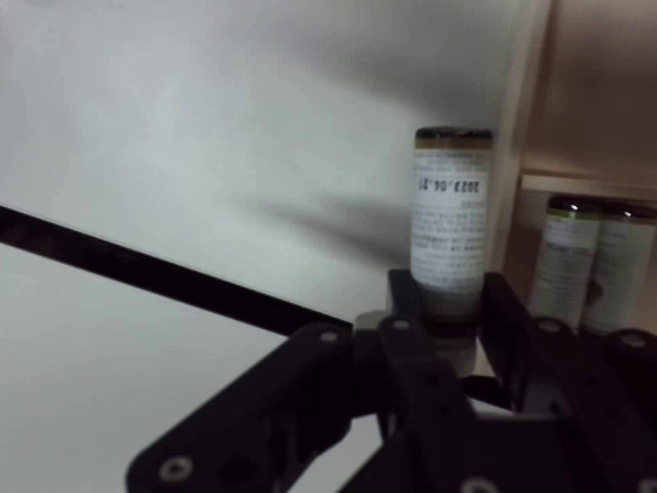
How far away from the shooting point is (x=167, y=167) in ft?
0.80

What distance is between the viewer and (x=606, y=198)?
0.702 feet

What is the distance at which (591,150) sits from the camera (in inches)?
8.79

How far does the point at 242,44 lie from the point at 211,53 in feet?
0.05

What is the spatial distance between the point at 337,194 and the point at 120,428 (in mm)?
174

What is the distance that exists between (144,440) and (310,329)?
20.1 centimetres

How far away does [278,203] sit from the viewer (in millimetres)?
243

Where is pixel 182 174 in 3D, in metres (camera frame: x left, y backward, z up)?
(0.069, -0.244, 0.034)

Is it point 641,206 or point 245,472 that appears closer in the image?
point 245,472

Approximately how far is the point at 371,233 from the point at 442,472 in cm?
17.6

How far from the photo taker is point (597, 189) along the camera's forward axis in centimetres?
20.9

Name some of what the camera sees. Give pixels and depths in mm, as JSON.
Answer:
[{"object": "bottle", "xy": [449, 225], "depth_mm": 148}]

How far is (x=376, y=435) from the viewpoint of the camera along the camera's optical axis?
0.26 m

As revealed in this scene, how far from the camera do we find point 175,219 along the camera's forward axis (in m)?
0.25

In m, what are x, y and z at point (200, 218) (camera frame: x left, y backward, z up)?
(0.062, -0.248, 0.013)

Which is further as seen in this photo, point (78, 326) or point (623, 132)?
point (78, 326)

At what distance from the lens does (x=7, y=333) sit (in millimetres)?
270

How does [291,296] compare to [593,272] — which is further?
[291,296]
